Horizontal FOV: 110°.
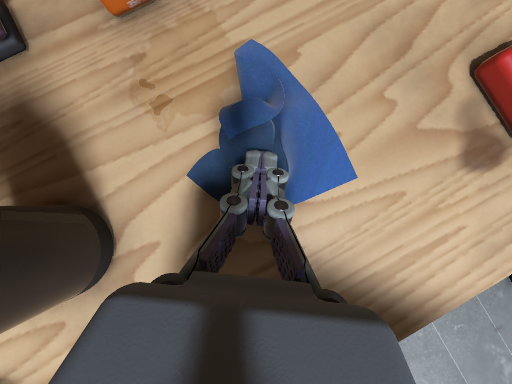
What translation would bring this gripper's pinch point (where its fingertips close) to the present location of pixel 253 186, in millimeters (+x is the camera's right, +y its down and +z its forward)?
(-4, 11, -32)

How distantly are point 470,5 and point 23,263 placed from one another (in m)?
0.41

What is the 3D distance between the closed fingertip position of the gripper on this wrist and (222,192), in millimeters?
40

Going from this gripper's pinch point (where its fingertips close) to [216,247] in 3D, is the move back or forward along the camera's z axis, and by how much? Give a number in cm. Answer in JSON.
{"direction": "back", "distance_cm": 6.4}

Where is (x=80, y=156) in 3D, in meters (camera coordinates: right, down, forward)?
(-0.160, -0.032, 0.163)

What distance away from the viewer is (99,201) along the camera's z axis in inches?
6.32

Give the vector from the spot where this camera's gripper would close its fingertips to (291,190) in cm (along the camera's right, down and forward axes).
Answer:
(2.9, 1.3, 2.1)

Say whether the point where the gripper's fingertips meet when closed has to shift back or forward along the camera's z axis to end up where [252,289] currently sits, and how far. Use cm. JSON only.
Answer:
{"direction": "back", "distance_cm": 8.7}

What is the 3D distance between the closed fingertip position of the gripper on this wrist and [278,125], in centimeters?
5.0

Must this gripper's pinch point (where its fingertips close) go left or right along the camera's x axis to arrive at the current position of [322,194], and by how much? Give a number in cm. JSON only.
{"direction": "right", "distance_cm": 5.7}

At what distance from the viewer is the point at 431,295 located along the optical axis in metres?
0.16

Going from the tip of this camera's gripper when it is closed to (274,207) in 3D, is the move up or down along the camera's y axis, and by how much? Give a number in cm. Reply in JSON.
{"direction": "down", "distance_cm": 2.2}

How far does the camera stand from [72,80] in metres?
0.17

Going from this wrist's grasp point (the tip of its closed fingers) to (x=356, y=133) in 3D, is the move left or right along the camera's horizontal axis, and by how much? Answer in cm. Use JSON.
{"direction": "right", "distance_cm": 9.1}

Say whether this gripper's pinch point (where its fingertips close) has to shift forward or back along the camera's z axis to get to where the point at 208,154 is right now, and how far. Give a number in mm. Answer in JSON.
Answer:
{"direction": "forward", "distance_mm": 24}

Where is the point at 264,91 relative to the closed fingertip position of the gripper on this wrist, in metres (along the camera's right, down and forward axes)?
(0.005, -0.074, 0.019)

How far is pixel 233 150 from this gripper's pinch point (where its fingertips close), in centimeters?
3.9

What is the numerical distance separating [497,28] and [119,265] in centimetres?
42.1

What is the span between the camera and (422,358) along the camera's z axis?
986 millimetres

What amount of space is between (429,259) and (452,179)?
0.08 m
